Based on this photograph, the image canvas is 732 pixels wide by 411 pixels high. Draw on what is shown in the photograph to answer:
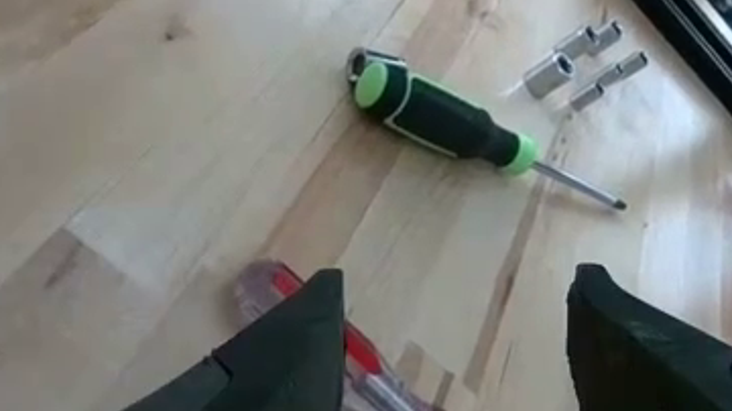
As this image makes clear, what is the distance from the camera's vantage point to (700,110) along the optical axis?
1.921 feet

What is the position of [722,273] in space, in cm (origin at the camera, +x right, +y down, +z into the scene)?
(26.8, 5.1, 48.0)

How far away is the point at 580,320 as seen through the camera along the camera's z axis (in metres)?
0.094

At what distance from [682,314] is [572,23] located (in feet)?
0.757

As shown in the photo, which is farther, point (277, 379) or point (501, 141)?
point (501, 141)

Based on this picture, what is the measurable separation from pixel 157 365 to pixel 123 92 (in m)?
0.102

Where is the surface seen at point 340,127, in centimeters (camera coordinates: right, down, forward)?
(-1.2, -3.7, 30.9)

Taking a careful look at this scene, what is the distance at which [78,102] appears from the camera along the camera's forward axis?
238 mm

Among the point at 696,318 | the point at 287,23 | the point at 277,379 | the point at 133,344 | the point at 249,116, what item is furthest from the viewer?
the point at 696,318

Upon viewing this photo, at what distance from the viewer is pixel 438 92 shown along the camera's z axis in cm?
31.7

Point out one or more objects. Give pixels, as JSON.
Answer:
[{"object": "red-handled screwdriver", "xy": [354, 383]}]

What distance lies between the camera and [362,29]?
0.348m

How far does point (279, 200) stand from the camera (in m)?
0.272

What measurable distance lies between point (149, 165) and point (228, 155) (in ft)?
0.109

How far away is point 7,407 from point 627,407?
0.175 meters

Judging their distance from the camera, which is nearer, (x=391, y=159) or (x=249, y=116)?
(x=249, y=116)

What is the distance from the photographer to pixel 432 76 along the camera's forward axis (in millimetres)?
366

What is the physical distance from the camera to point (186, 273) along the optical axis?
237 mm
